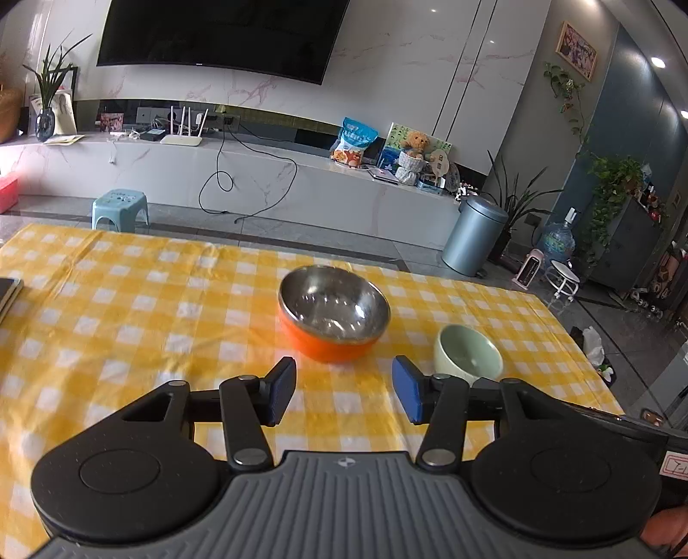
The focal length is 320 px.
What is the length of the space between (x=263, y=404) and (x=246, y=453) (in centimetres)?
3.5

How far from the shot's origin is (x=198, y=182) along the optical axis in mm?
1348

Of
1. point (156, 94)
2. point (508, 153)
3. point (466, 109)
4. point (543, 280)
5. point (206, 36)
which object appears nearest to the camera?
point (206, 36)

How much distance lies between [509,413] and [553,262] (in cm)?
238.0

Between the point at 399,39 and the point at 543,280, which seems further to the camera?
the point at 543,280

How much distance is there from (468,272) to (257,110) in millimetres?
1441

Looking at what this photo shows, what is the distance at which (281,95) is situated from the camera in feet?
4.649

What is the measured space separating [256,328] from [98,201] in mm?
1123

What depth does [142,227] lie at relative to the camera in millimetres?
1158

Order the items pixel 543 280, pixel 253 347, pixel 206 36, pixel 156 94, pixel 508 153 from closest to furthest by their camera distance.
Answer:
pixel 253 347, pixel 206 36, pixel 156 94, pixel 508 153, pixel 543 280

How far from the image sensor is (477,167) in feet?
6.066

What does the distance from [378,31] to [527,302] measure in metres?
1.504

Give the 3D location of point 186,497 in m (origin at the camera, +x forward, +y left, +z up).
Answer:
(0.044, 0.029, -0.038)

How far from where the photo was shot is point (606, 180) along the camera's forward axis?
1861 mm

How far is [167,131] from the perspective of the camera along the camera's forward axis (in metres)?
1.325

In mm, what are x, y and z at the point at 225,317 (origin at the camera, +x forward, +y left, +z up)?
(385, 150, -37)

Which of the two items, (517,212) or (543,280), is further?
(543,280)

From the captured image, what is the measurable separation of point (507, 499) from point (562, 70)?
255.8 cm

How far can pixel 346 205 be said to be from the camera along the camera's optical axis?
62.61 inches

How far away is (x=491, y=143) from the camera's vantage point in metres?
1.758

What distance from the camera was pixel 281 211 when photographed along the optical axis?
1.533 meters

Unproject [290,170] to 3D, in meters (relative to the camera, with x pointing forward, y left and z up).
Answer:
(1.425, 0.256, 0.546)

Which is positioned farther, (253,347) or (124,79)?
(124,79)
